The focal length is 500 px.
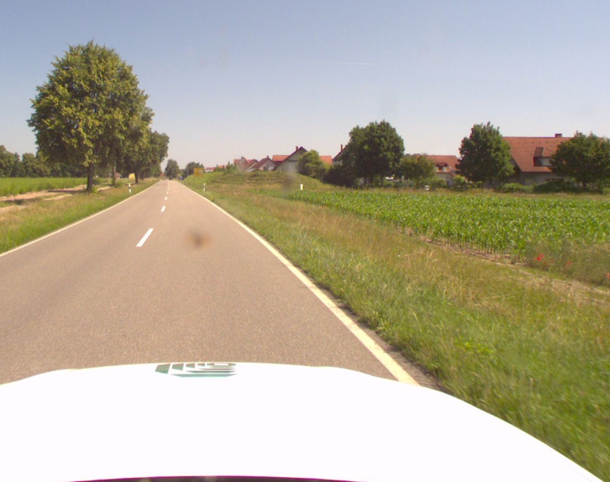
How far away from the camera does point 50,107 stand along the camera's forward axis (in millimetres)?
32222

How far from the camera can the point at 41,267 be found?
26.9ft

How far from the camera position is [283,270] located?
26.9ft

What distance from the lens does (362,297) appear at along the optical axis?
590 cm

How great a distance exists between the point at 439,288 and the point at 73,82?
109 feet

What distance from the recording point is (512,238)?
17.1m

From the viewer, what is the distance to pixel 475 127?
78459 mm

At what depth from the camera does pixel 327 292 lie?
6777mm

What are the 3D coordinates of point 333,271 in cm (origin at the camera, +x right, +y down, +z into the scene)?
(30, 39, 710)

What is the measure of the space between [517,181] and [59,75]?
7605 centimetres

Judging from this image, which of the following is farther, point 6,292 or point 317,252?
point 317,252

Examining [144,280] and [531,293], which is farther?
[531,293]

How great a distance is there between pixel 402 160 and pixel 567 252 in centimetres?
6831

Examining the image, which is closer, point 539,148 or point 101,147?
point 101,147

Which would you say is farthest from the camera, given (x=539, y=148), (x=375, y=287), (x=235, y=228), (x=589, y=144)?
(x=539, y=148)

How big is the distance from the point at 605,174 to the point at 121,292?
80749 mm

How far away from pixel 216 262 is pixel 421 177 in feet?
243

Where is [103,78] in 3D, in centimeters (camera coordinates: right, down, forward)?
(-1487, -1170, 3336)

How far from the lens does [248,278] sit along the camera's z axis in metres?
7.50

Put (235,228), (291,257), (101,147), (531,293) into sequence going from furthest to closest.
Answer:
(101,147) → (235,228) → (291,257) → (531,293)

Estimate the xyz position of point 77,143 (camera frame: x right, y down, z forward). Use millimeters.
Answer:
(-15944, -6552, 31802)

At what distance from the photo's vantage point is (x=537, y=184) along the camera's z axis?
7849cm

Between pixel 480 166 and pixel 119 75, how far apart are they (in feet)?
191
